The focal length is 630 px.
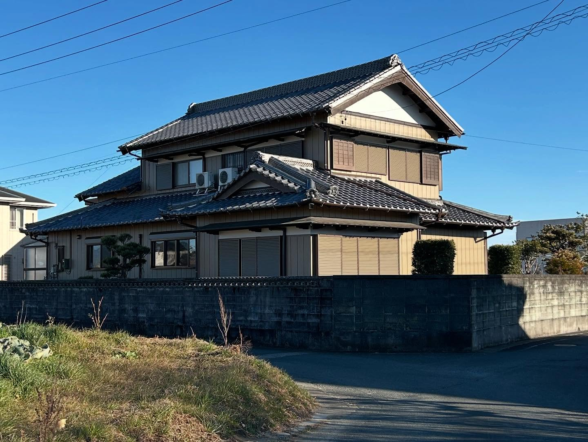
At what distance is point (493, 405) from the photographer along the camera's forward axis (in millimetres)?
9102

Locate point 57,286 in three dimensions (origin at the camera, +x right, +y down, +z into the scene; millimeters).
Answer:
(-8325, 2302, 22141)

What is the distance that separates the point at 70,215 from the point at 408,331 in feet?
65.0

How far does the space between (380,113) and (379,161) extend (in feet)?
6.00

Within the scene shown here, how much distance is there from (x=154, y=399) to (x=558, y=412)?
5.52 m

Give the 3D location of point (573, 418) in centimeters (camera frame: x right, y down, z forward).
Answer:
(375, 264, 841)

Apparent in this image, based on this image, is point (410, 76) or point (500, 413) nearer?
point (500, 413)

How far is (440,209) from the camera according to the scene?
2011 cm

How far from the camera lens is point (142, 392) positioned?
24.6 ft

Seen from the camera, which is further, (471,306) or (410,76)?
(410,76)

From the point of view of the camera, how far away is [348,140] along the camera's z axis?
2200 cm

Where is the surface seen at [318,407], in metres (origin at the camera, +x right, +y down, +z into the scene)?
(0.35, 2.68, 9.03)

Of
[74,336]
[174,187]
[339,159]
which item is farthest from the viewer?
[174,187]

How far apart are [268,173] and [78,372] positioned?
12096 millimetres

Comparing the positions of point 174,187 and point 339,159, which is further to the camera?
point 174,187

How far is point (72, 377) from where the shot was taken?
26.2 feet

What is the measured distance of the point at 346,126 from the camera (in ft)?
70.5

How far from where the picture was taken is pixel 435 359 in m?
13.3

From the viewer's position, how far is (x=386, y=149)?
23391mm

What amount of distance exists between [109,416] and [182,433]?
30.9 inches

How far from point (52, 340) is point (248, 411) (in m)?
4.03

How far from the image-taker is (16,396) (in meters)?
6.96

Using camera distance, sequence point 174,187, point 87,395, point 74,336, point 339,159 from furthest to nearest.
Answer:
point 174,187
point 339,159
point 74,336
point 87,395
